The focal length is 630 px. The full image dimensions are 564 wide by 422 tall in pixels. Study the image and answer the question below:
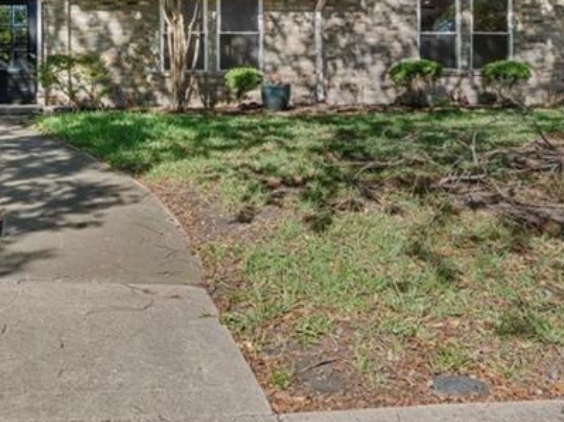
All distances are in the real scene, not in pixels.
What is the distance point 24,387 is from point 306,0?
11978 mm

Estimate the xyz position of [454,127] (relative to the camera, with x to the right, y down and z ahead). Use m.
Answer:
(2.29, -1.22, 9.44)

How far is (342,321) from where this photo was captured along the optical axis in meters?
3.62

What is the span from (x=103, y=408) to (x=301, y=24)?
11876mm

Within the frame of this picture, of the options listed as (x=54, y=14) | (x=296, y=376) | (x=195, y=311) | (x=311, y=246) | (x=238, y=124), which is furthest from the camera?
(x=54, y=14)

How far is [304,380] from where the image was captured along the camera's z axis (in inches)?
120

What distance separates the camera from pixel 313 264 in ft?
14.1

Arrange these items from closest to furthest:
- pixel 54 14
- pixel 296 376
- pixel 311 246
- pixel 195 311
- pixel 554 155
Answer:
pixel 296 376 < pixel 195 311 < pixel 311 246 < pixel 554 155 < pixel 54 14

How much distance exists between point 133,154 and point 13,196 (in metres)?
1.94

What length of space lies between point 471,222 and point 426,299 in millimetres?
1451

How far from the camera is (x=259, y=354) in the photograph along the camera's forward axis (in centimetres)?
324

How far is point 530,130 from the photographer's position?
901cm

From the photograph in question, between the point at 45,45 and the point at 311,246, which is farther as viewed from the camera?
the point at 45,45

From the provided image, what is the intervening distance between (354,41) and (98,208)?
968cm

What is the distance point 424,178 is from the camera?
6.30m

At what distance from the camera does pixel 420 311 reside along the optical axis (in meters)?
3.80

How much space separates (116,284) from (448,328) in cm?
184

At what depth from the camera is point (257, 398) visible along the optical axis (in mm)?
2835

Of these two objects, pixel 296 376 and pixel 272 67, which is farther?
pixel 272 67

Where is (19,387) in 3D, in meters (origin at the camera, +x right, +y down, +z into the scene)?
(-1.12, 0.75, 2.66)

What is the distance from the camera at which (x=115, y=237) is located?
15.2 ft

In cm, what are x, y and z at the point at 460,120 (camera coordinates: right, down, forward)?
(265, -148, 1057)
